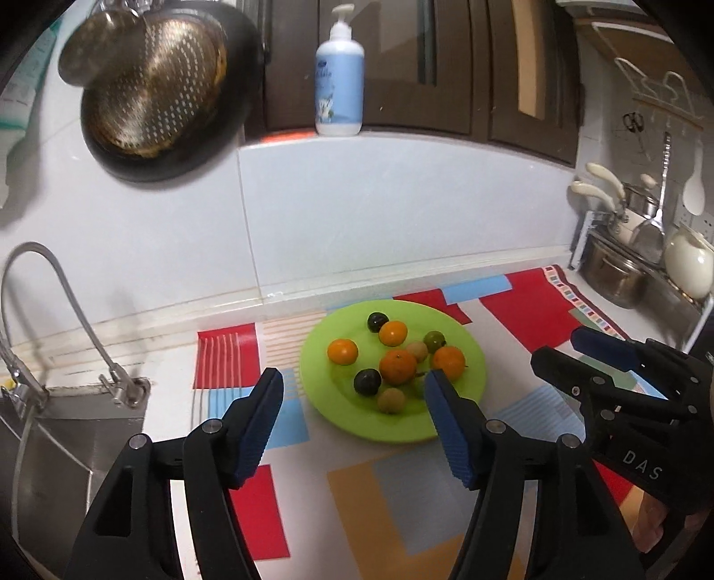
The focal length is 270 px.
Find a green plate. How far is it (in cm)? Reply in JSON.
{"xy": [325, 381], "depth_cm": 28.8}
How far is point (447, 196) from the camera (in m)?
0.363
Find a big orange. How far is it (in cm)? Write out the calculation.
Position in the image: (397, 365)
Endpoints: (379, 367), (416, 367)
Apparent span = 416 - 379 = 37 px
Real span ≈ 4.0 cm
Distance = focal length × real span / apparent span = 270 × 4.0 / 37 = 29.2 cm
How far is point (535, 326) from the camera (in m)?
0.373
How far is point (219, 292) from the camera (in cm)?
34.2
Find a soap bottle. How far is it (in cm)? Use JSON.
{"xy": [330, 95], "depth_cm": 25.1}
